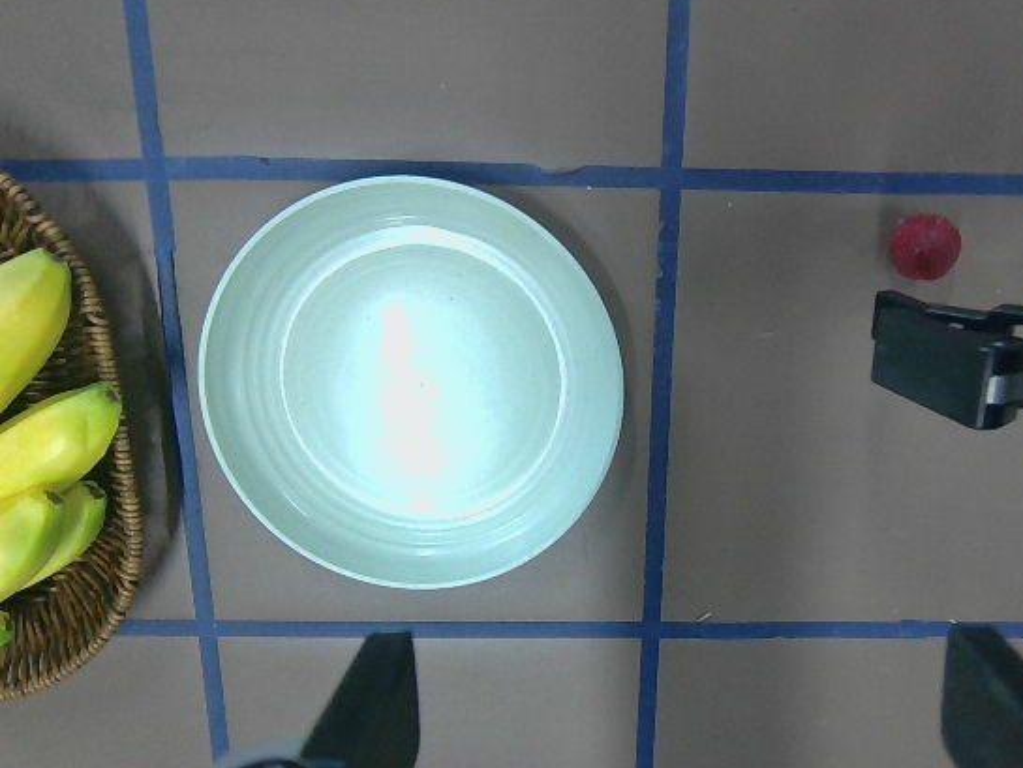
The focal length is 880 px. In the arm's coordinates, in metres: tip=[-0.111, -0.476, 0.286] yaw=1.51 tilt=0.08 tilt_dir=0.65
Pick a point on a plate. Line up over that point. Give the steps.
Plate: pixel (412, 549)
Going straight down, the gripper lands at: (623, 369)
Offset right in the picture ≈ -0.108 m
Offset up in the picture ≈ -0.090 m
Picture right, in the arm's axes = (cos(yaw), sin(yaw)) = (cos(1.51), sin(1.51)) = (0.061, 0.998)
Picture up, in the arm's axes = (-sin(yaw), cos(yaw)) = (-0.998, 0.061)
Move = offset right × picture right + offset up × picture up = -0.108 × (0.061, 0.998) + (-0.090) × (-0.998, 0.061) = (0.083, -0.113) m
Target = tip + move = (-0.111, -0.476) + (0.083, -0.113) = (-0.028, -0.589) m
Length of the move = √(0.083² + (-0.113)²) = 0.140 m
Lined up already (within 0.02 m)? 0.140 ≥ 0.02, so no
